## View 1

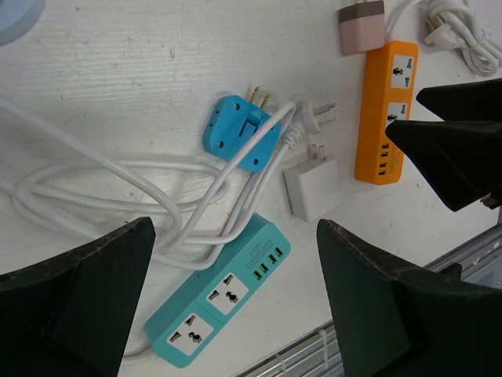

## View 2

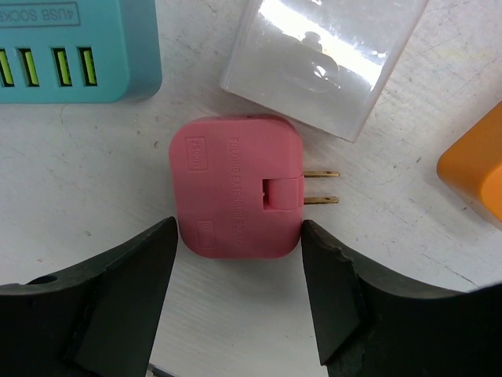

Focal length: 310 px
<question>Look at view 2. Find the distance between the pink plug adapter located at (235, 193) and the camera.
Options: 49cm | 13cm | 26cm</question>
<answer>13cm</answer>
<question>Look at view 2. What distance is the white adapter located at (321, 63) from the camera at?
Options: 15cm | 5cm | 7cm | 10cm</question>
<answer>10cm</answer>
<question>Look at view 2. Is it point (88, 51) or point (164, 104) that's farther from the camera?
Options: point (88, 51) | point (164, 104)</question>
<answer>point (164, 104)</answer>
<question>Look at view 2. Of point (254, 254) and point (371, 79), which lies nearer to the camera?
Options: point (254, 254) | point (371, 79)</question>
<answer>point (371, 79)</answer>
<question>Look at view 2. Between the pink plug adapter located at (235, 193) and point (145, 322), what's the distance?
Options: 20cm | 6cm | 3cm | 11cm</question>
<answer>6cm</answer>
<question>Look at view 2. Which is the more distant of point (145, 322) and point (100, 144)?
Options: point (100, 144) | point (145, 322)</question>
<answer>point (100, 144)</answer>
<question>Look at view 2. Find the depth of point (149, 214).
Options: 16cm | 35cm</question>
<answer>16cm</answer>
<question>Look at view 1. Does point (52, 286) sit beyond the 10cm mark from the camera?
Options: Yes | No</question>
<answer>No</answer>
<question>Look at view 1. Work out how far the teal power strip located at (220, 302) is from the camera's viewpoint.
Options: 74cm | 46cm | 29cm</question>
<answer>29cm</answer>
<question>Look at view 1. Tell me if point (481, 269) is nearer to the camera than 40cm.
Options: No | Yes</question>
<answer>No</answer>
